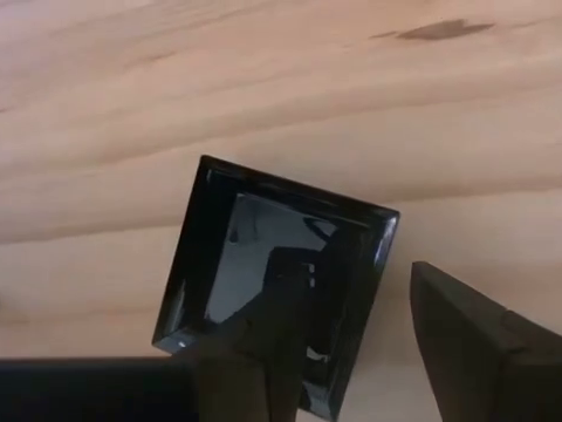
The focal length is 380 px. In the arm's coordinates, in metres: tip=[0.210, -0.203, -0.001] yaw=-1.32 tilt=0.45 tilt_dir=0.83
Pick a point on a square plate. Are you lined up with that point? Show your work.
Square plate: pixel (266, 224)
Going straight down, the gripper lands at: (363, 277)
Gap right in the picture ≈ -0.031 m
Gap up in the picture ≈ 0.015 m
Picture right, in the arm's axes = (cos(yaw), sin(yaw)) = (cos(-1.32), sin(-1.32)) = (0.248, -0.969)
Picture up, in the arm's axes = (-sin(yaw), cos(yaw)) = (0.969, 0.248)
Move = gap right · picture right + gap up · picture up = -0.031 · (0.248, -0.969) + 0.015 · (0.969, 0.248) = (0.007, 0.034) m
New position = tip + move = (0.210, -0.203) + (0.007, 0.034) = (0.217, -0.169) m
Length of the move = √(0.007² + 0.034²) = 0.035 m
Lined up (within 0.02 m)? 0.035 ≥ 0.02, so no
